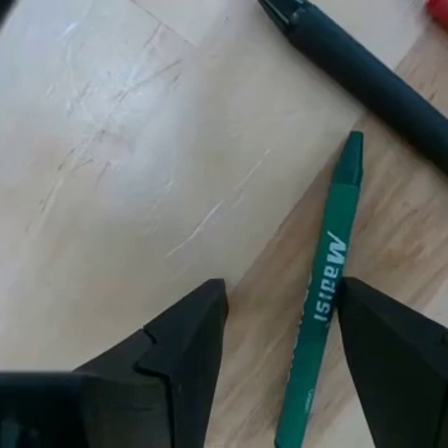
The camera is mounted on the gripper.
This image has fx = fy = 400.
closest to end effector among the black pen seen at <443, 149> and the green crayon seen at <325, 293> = green crayon
